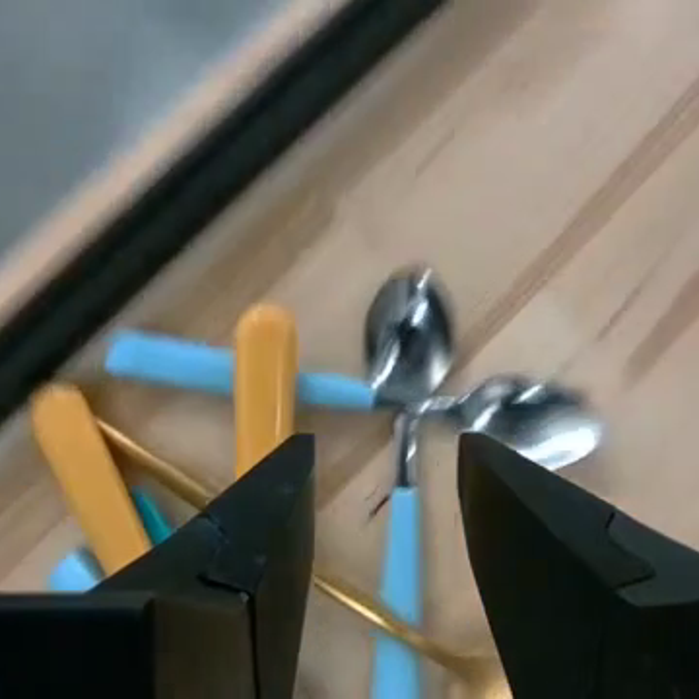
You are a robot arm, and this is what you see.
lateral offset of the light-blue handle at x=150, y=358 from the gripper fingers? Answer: left 6.9 cm
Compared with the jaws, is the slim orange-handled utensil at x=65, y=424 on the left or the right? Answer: left
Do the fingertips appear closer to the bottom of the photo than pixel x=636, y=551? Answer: no
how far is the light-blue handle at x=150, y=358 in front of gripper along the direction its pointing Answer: 9.0 cm
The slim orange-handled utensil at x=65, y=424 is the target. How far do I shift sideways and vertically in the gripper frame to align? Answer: left 9.5 cm, then down 3.3 cm
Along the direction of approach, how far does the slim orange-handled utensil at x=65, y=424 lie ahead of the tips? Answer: 8.1 cm
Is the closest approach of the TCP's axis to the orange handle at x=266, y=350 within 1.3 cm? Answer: no
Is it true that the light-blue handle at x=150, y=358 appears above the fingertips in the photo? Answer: yes
